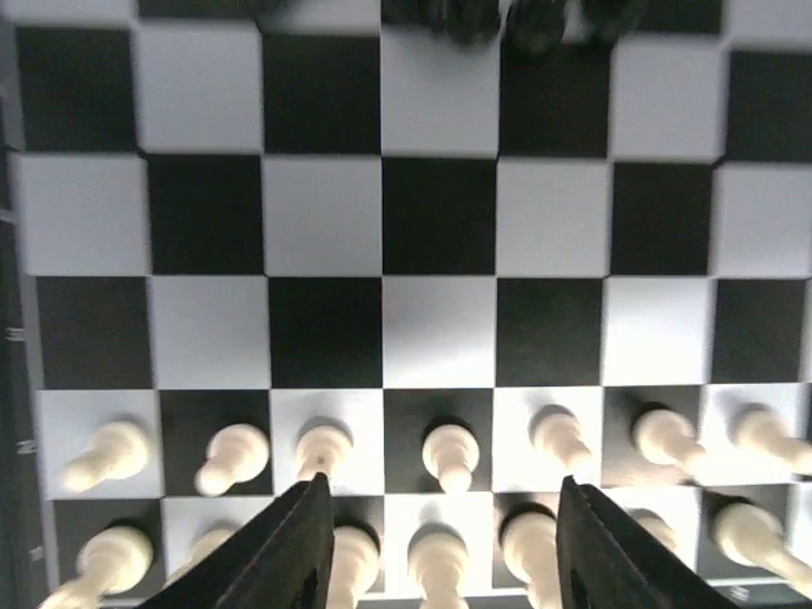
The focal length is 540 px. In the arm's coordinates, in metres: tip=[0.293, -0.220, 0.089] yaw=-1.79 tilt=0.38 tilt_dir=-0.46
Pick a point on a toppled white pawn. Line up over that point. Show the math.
Toppled white pawn: pixel (118, 452)
Going straight down, the gripper lands at: (429, 425)
Offset right in the image ~ -0.082 m
Offset up in the image ~ -0.004 m
Image right, in the arm's axes = (cos(yaw), sin(yaw)) = (cos(-1.79), sin(-1.79)) = (-0.217, -0.976)
Image up, in the arm's axes = (-sin(yaw), cos(yaw)) = (0.976, -0.217)
Move = offset right * image right + offset up * image up = -0.082 * (-0.217, -0.976) + (-0.004) * (0.976, -0.217) = (0.014, 0.081) m
Target = tip + move = (0.293, -0.220) + (0.014, 0.081) = (0.307, -0.139) m
Length of the move = sqrt(0.014**2 + 0.081**2) = 0.082 m
Lined up before moving (within 0.02 m)? 0.082 >= 0.02, so no
